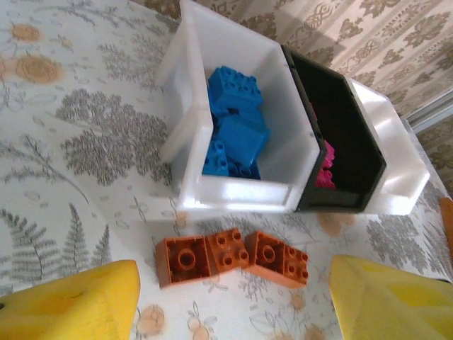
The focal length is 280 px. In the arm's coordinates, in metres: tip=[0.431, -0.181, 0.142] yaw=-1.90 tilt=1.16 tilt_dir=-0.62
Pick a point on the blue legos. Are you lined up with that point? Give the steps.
Blue legos: pixel (233, 127)
Where the gripper would land if it went straight down: (131, 316)
Gap right in the image ~ 0.045 m
Gap up in the image ~ 0.144 m
Image right, in the arm's axes = (cos(yaw), sin(yaw)) = (cos(-1.90), sin(-1.90)) = (-0.323, -0.946)
Image up, in the arm's axes = (-sin(yaw), cos(yaw)) = (0.946, -0.323)
Move = gap right * image right + gap up * image up = 0.045 * (-0.323, -0.946) + 0.144 * (0.946, -0.323) = (0.122, -0.089) m
New position = tip + move = (0.431, -0.181) + (0.122, -0.089) = (0.553, -0.270) m
Length of the move = sqrt(0.122**2 + (-0.089)**2) = 0.151 m
Lined up (within 0.02 m)? 0.151 >= 0.02, so no
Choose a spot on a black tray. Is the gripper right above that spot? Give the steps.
Black tray: pixel (340, 205)
Where the gripper would land if it went straight down: (131, 316)
Gap right in the image ~ 0.195 m
Gap up in the image ~ 0.118 m
Image right, in the arm's axes = (cos(yaw), sin(yaw)) = (cos(-1.90), sin(-1.90)) = (-0.323, -0.946)
Image up, in the arm's axes = (-sin(yaw), cos(yaw)) = (0.946, -0.323)
Move = gap right * image right + gap up * image up = 0.195 * (-0.323, -0.946) + 0.118 * (0.946, -0.323) = (0.049, -0.223) m
New position = tip + move = (0.431, -0.181) + (0.049, -0.223) = (0.480, -0.404) m
Length of the move = sqrt(0.049**2 + (-0.223)**2) = 0.228 m
Lined up (within 0.02 m)? 0.228 >= 0.02, so no
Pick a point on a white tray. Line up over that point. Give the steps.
White tray: pixel (241, 195)
Where the gripper would land if it went straight down: (131, 316)
Gap right in the image ~ 0.059 m
Gap up in the image ~ 0.088 m
Image right, in the arm's axes = (cos(yaw), sin(yaw)) = (cos(-1.90), sin(-1.90)) = (-0.323, -0.946)
Image up, in the arm's axes = (-sin(yaw), cos(yaw)) = (0.946, -0.323)
Move = gap right * image right + gap up * image up = 0.059 * (-0.323, -0.946) + 0.088 * (0.946, -0.323) = (0.064, -0.084) m
New position = tip + move = (0.431, -0.181) + (0.064, -0.084) = (0.495, -0.265) m
Length of the move = sqrt(0.064**2 + (-0.084)**2) = 0.106 m
Already lined up (within 0.02 m)? 0.106 >= 0.02, so no
